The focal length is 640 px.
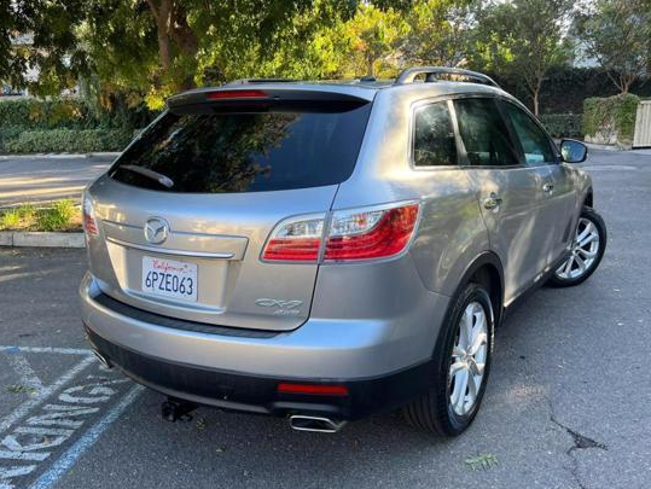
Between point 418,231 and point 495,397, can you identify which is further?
point 495,397

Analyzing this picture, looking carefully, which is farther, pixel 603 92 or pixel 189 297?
pixel 603 92

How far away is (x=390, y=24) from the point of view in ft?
34.1

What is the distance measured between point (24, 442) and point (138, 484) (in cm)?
80

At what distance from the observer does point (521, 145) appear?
4.24 m

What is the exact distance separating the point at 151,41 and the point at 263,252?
25.4ft

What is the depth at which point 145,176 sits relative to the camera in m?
3.06

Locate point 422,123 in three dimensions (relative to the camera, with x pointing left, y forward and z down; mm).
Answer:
(-467, 3108, -584)

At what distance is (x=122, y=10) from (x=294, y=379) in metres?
7.71

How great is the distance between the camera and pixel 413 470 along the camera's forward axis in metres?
3.05

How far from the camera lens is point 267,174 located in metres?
2.72

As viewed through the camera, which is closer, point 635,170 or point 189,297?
point 189,297

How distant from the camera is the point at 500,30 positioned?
2312cm

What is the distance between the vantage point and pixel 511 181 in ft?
12.4

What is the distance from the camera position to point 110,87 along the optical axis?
15.8 metres

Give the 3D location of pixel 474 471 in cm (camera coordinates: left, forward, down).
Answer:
(-70, 302, 107)

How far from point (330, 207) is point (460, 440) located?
1.53 metres

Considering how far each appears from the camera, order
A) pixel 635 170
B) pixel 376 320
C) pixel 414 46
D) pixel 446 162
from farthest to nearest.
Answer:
pixel 414 46
pixel 635 170
pixel 446 162
pixel 376 320

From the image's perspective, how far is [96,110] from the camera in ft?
82.8

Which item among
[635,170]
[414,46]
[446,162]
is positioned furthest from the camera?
[414,46]

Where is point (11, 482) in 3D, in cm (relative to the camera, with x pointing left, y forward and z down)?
(147, 296, 111)

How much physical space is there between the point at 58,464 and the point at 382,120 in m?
2.27

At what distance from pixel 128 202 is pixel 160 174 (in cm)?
20
